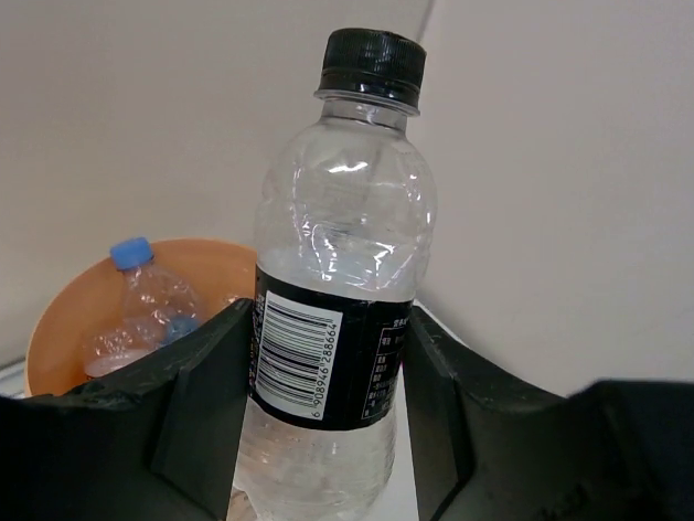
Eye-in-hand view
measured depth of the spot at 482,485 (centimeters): 6
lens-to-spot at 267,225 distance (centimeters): 13
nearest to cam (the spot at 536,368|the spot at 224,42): spot at 224,42
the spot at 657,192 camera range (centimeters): 49
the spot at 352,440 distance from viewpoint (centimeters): 13
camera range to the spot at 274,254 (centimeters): 12
